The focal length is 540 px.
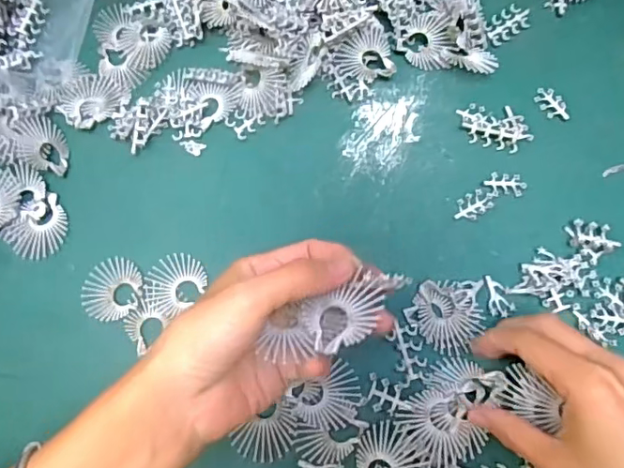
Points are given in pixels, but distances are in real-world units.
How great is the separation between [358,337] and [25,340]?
227 millimetres

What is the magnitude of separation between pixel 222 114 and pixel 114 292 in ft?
0.464

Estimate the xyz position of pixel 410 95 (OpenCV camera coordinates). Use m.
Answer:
(0.072, -0.102, 0.387)

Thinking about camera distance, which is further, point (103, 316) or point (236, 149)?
point (236, 149)

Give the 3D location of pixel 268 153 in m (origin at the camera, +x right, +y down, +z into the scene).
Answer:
(-0.031, -0.058, 0.377)

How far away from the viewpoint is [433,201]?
36.5 cm

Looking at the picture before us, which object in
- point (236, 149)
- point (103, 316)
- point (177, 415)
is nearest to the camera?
point (177, 415)

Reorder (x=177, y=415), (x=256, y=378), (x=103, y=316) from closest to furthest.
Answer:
(x=177, y=415) < (x=256, y=378) < (x=103, y=316)

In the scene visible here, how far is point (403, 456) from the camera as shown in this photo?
314 millimetres

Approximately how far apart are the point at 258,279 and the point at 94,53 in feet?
0.839

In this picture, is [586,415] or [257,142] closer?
[586,415]

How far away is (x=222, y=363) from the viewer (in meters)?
0.246

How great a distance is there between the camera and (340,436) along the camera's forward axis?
1.059 feet

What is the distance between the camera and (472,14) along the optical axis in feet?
1.229

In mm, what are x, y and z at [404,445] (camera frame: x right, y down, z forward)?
(52, 119, 315)

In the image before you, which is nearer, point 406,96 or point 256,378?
point 256,378

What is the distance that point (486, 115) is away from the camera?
1.233ft

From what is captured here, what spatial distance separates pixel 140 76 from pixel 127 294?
0.162 m

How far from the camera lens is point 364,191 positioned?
14.48 inches

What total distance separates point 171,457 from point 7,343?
166 mm

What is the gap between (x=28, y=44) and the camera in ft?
1.273

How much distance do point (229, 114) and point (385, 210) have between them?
12.9 cm

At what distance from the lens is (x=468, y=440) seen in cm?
31.6
